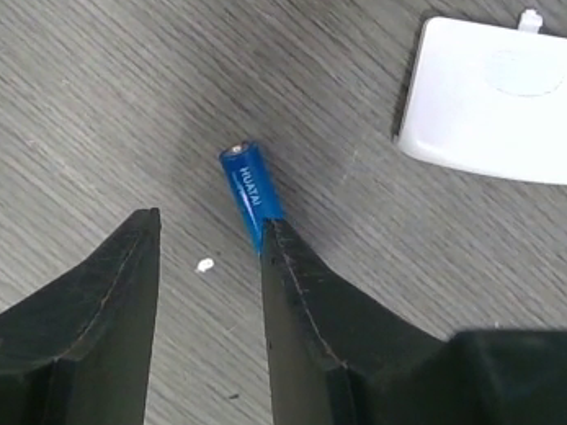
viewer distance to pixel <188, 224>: 7 inches
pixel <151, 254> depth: 5 inches
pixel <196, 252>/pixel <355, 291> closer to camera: pixel <355, 291>
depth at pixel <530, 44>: 6 inches
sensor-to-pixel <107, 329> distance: 3 inches
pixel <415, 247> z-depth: 7 inches
